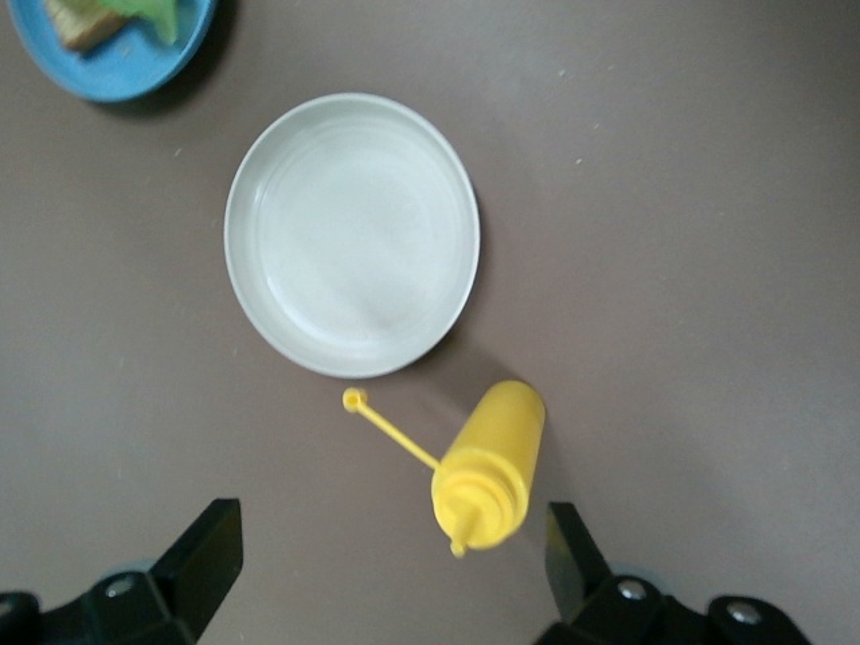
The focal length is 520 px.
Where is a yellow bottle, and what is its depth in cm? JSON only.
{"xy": [485, 473], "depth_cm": 24.0}
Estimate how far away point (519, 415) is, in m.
0.31
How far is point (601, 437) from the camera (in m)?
0.37
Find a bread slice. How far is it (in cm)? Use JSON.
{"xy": [85, 23], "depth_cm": 39.9}
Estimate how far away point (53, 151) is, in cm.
45.7
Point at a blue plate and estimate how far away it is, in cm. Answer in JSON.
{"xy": [132, 63], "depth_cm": 41.4}
